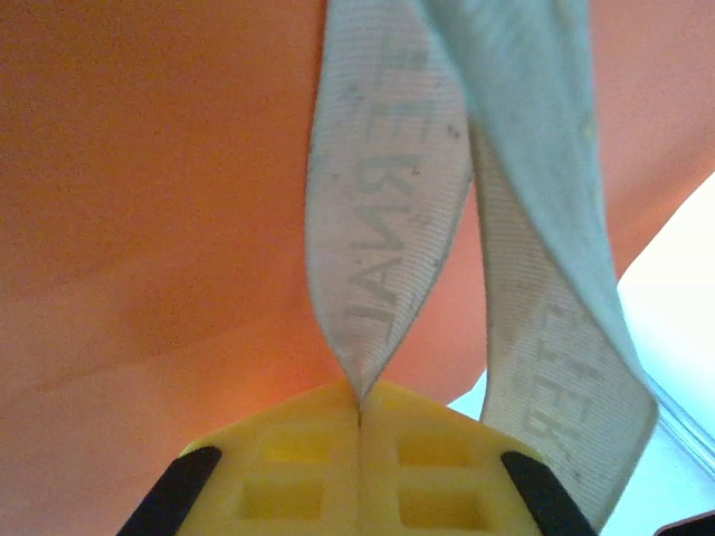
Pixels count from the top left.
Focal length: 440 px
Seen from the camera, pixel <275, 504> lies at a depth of 2.4 in.
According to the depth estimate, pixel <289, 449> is 2.8 in from the camera.
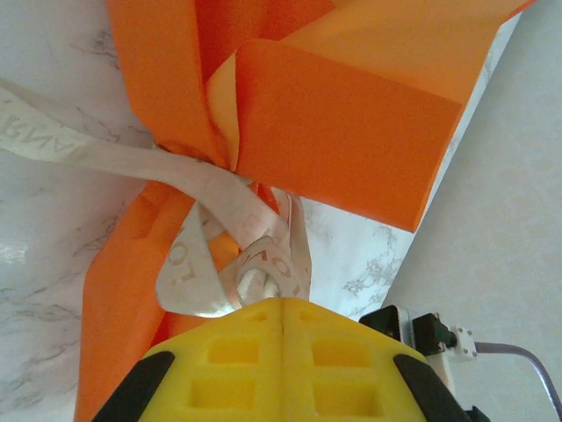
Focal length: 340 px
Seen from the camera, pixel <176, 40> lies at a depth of 5.0 in.
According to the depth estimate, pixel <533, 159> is 21.6 in from the camera.
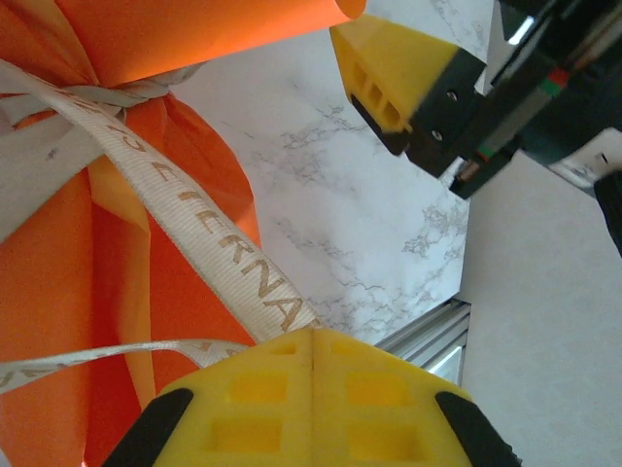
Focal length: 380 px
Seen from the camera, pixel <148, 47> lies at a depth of 3.9 in.
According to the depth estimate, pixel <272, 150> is 10.4 in from the camera.
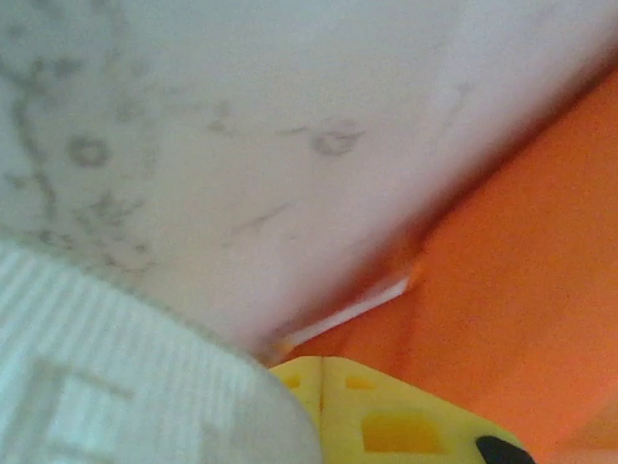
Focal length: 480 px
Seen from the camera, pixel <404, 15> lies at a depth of 2.7 in.
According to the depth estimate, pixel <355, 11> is 2.4 in from the camera.
